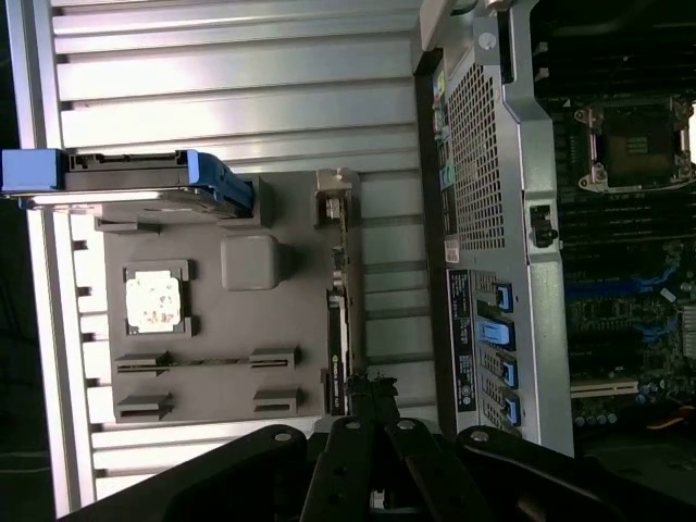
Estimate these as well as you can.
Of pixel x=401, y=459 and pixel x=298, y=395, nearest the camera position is pixel x=401, y=459.
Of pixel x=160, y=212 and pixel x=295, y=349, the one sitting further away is pixel x=295, y=349.
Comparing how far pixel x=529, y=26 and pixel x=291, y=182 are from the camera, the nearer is pixel x=529, y=26.
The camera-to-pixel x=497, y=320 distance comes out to 24 cm.
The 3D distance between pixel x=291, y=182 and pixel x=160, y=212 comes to 12 cm.
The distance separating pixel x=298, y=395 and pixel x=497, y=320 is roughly 19 cm.
